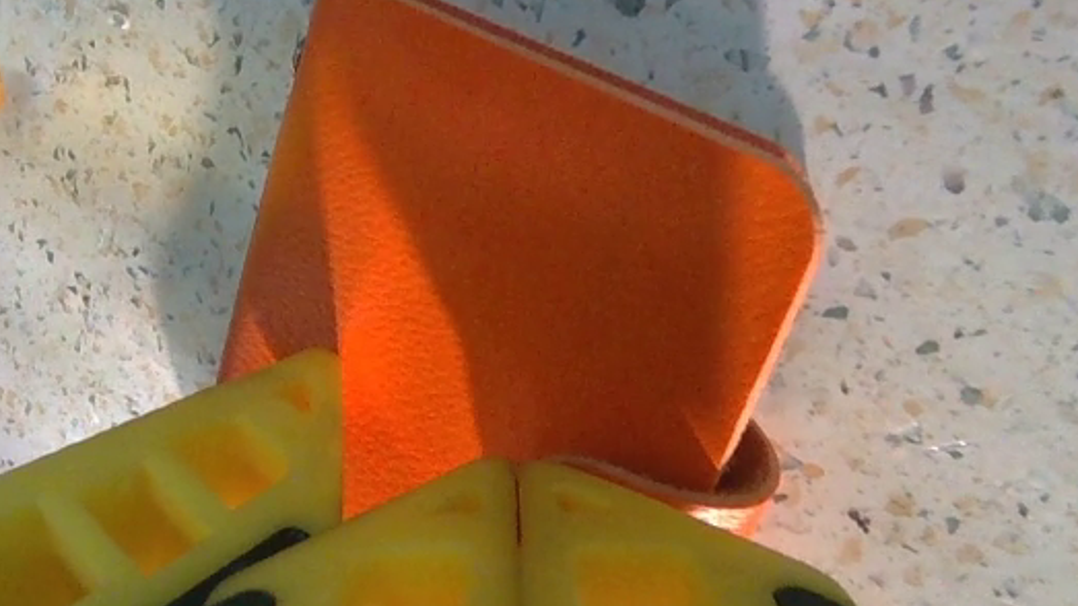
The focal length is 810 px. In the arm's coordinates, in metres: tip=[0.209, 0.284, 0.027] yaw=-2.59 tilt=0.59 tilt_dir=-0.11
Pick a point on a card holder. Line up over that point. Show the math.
Card holder: pixel (508, 260)
Spot straight below the gripper: (587, 443)
Error right in the image ~ -0.004 m
Error up in the image ~ 0.027 m
Image right, in the arm's axes = (cos(yaw), sin(yaw)) = (cos(-2.59), sin(-2.59)) = (-0.852, -0.524)
Image up, in the arm's axes = (-sin(yaw), cos(yaw)) = (0.524, -0.852)
Move = error right * image right + error up * image up = -0.004 * (-0.852, -0.524) + 0.027 * (0.524, -0.852) = (0.018, -0.021) m
Goal = tip + move = (0.209, 0.284) + (0.018, -0.021) = (0.227, 0.263) m
Distance to move = sqrt(0.018**2 + (-0.021)**2) = 0.028 m
Lined up before the move (within 0.02 m)? 0.028 >= 0.02, so no
